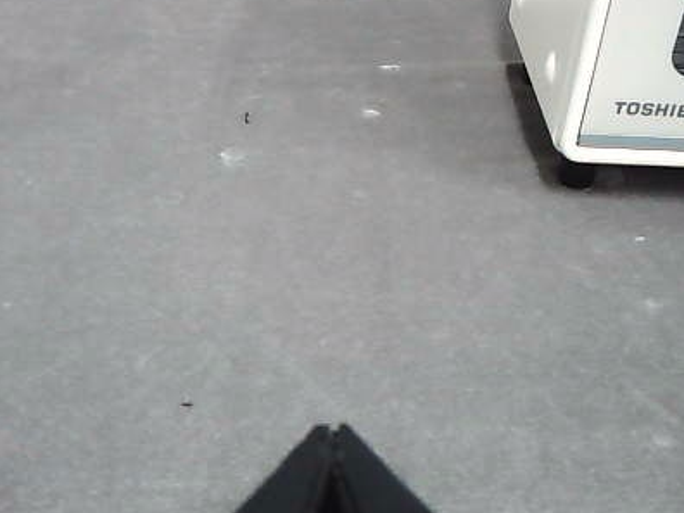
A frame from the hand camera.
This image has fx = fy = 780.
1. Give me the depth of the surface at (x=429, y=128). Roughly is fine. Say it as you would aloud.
Eighteen inches
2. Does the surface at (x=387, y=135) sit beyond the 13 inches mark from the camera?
Yes
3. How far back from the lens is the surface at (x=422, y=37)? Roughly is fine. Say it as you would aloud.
Twenty-three inches
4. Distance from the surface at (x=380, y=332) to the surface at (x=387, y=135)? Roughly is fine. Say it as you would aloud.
Seven inches
